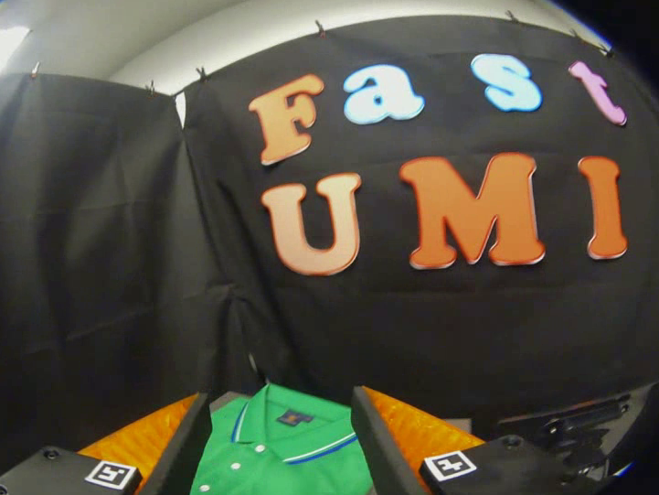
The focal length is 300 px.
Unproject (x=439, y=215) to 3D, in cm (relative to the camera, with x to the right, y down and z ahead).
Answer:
(29.8, -10.3, 77.1)

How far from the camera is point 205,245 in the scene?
1.031m

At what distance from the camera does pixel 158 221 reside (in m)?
0.899

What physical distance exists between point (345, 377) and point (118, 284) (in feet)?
2.786

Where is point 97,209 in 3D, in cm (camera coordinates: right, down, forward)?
(-70.1, -16.1, 71.6)

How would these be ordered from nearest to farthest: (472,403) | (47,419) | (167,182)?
(47,419), (472,403), (167,182)

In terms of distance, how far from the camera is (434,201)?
30.44 inches

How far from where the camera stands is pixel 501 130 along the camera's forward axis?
26.46 inches

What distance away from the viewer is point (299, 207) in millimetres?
955

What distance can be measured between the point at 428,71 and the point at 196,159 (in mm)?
929

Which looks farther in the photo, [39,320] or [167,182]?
[167,182]

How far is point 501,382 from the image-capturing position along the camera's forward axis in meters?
0.718

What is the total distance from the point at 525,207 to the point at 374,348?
66.8 centimetres

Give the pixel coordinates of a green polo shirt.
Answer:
(271, 493)

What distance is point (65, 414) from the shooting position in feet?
1.512

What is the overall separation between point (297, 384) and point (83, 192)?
114.9 cm

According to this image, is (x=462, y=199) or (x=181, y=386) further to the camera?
(x=181, y=386)

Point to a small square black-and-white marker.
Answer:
(111, 473)

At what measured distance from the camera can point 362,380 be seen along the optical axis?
0.943 meters
